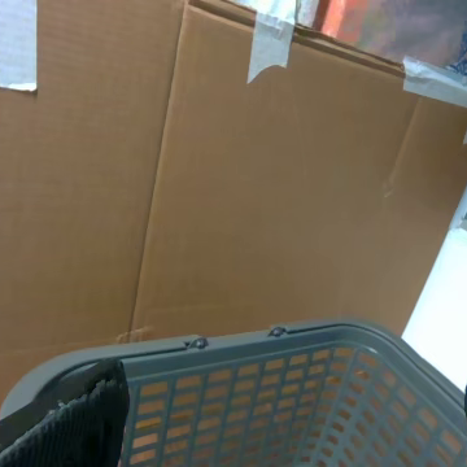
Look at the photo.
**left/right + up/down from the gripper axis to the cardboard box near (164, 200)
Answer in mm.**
left: 149 / down: 104

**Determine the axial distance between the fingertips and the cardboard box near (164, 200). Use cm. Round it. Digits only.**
37

